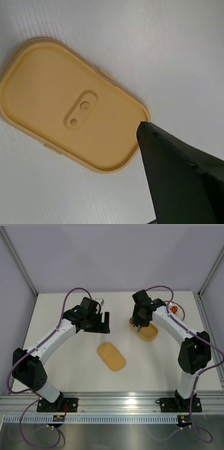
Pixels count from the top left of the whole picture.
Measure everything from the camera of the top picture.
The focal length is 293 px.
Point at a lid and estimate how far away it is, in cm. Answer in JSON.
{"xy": [70, 105], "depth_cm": 31.6}
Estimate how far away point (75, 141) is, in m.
0.328
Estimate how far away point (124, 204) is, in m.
0.377
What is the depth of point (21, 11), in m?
0.285
